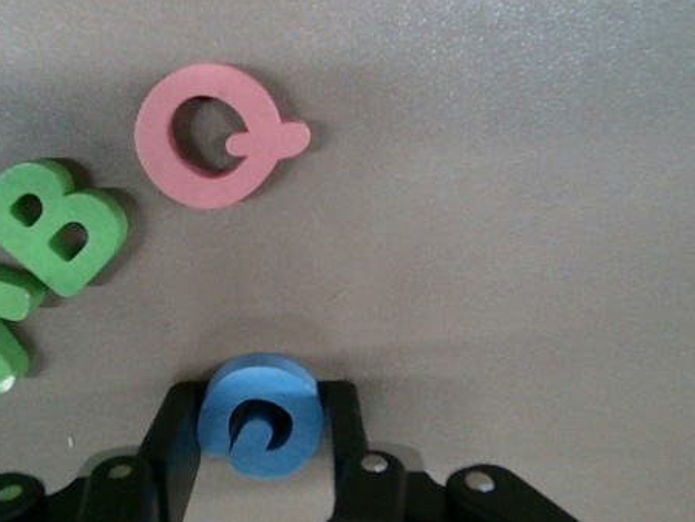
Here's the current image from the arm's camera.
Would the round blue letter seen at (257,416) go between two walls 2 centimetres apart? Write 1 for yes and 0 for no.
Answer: 0
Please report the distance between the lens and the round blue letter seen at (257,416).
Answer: Relative to the camera, the round blue letter seen at (257,416) sits at a depth of 148 millimetres.
